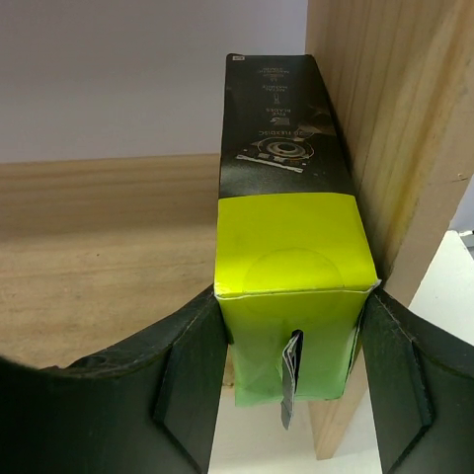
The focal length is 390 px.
How far from the camera would you say the black-and-lime-green cardboard box is?
A) 12.5 cm
B) 8.8 cm
=> A
How much is the width of the black-and-lime-green cardboard box?
A) 8.3 cm
B) 5.1 cm
=> B
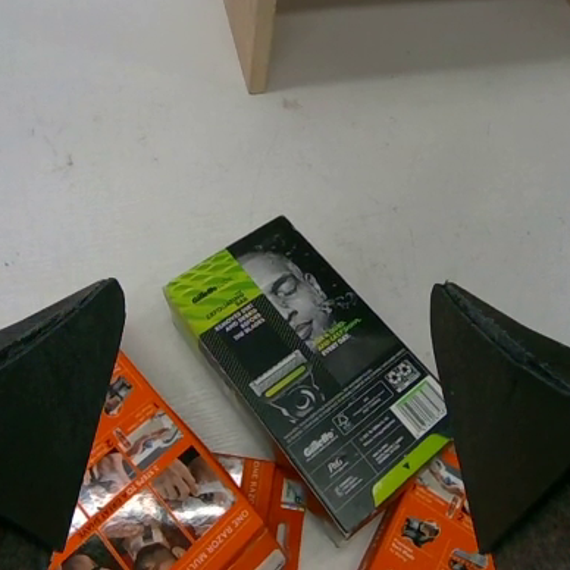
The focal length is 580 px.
How far from the camera would you say the orange pack at (159,509) is?
A) 30.6 cm
B) 16.9 cm
=> A
How much is the width of the black-and-lime box?
A) 17.3 cm
B) 32.1 cm
C) 5.0 cm
D) 9.3 cm
=> D
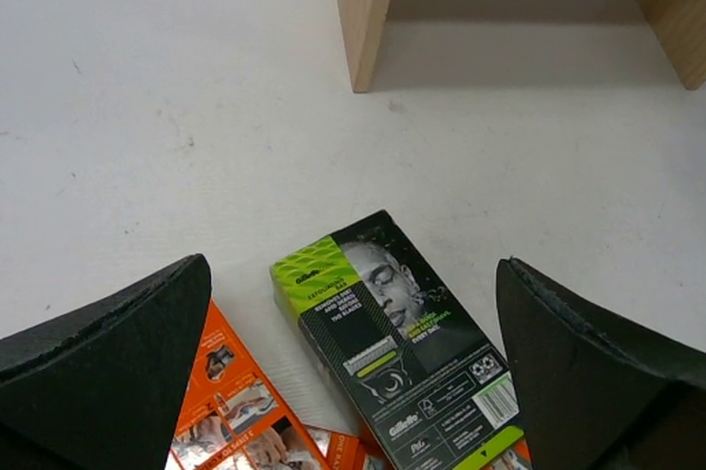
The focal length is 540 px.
How far from the camera would you say the black-and-lime box is?
A) 19.6 cm
B) 33.0 cm
C) 55.6 cm
=> B
